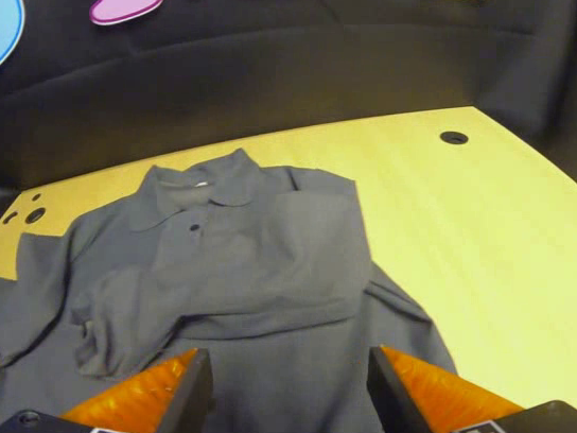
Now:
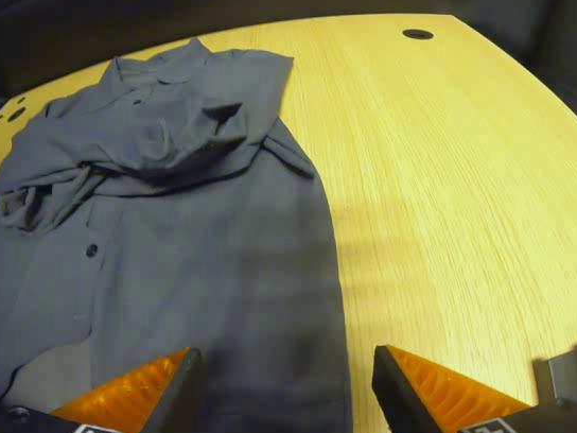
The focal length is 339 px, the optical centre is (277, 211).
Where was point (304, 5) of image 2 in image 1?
[342, 107]
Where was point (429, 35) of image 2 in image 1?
[464, 138]
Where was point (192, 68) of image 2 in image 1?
[248, 188]
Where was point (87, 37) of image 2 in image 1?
[113, 133]
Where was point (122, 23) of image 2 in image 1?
[154, 122]
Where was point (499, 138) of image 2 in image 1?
[552, 249]
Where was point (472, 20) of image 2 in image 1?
[492, 110]
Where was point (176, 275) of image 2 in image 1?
[320, 428]
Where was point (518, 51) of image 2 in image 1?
[532, 137]
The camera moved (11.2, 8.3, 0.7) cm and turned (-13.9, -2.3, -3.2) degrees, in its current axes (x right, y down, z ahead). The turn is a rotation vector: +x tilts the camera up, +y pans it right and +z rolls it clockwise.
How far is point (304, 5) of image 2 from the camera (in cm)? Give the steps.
Match in image 1: (342, 107)
Lens distortion: too large to triangulate
Estimated depth ≈ 53.2 cm
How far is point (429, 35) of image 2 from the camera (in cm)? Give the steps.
Match in image 1: (464, 138)
Lens distortion: too large to triangulate
Estimated depth ≈ 46.6 cm
